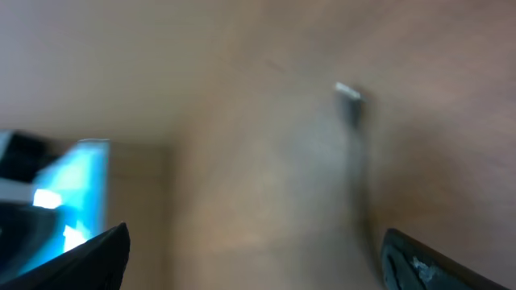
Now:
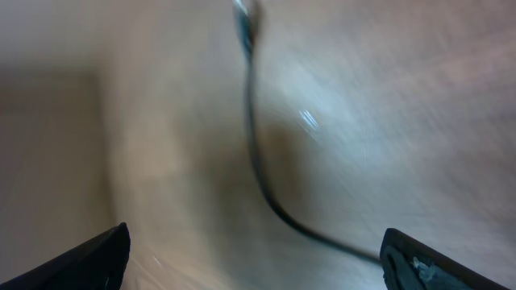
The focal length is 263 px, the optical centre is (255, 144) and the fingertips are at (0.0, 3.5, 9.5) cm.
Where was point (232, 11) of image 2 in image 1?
[335, 97]
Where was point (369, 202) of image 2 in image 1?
out of view
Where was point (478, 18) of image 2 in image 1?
out of view
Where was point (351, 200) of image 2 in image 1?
out of view
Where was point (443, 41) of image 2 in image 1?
out of view
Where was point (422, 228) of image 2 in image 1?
out of view
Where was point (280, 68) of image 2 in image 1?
[394, 146]
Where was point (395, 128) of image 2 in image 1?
out of view
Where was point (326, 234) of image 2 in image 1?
out of view
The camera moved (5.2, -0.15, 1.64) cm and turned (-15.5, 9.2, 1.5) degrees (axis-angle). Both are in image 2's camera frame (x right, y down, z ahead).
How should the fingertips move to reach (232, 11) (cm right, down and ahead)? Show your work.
Match in image 1: (335, 97)
Lens distortion: small
Corrected for the turn = (335, 97) rotated by (15.5, -9.2, -1.5) degrees = (293, 19)
Parallax in x = 293 − 232 = 61 px
Pixels from centre = 293 − 255 = 38 px
Depth = (focal length × move right − pixels from centre × move ahead) / parallax = (263 × 5.2 − 38 × 1.64) / 61 = (1367.6 − 62.32) / 61 = 1305.28 / 61 = 21.4 cm
Right of the camera = (x − centre x) × depth / focal length = (232 − 255) × 21.4 / 263 = -1.9 cm
Down from the camera = (y − centre y) × depth / focal length = (11 − 144) × 21.4 / 263 = -10.8 cm
Offset = (right, down, depth) − fingertips = (-1.9, -10.8, 21.4) − (0.0, 3.5, 9.5) = (-1.9, -14.3, 11.9) cm
Would closing now pinch that exact spot? no
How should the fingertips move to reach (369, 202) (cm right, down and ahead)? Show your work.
Match in image 1: out of view, so can't triangulate
Estimated depth ≈ 14.2 cm
Right of the camera = (x − centre x) × depth / focal length = (369 − 255) × 14.2 / 263 = 6.2 cm
Down from the camera = (y − centre y) × depth / focal length = (202 − 144) × 14.2 / 263 = 3.1 cm
Offset = (right, down, depth) − fingertips = (6.2, 3.1, 14.2) − (0.0, 3.5, 9.5) = (6.2, -0.4, 4.7) cm
Would closing now pinch that exact spot? no
